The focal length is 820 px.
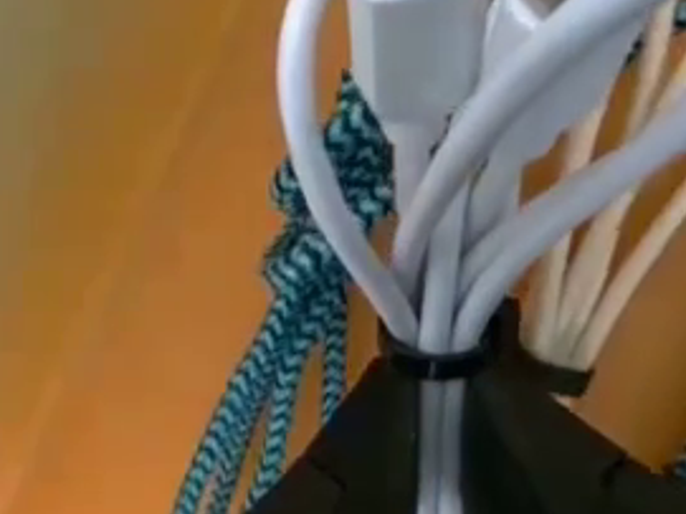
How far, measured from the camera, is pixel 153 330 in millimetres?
142

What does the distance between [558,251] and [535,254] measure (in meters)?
0.023

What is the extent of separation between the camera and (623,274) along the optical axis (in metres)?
0.118

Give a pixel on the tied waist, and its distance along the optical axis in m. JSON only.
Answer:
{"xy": [436, 327], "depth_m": 0.097}

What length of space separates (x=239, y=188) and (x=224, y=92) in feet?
0.051

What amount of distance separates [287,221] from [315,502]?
2.66 inches

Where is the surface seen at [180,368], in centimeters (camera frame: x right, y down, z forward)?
(-2.8, 1.9, 14.3)

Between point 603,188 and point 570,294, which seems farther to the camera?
point 570,294

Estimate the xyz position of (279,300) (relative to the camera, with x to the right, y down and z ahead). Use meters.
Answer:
(-0.009, 0.006, 0.122)

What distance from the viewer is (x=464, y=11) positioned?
8.2 centimetres

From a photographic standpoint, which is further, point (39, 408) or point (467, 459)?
point (39, 408)

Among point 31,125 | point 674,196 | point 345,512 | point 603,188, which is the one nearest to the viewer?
point 345,512

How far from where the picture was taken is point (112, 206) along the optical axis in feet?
0.451

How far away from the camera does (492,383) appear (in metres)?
0.092

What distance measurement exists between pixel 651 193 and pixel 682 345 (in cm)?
2.4

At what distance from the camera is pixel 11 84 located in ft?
0.445

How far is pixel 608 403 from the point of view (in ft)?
0.421

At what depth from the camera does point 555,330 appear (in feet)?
0.389
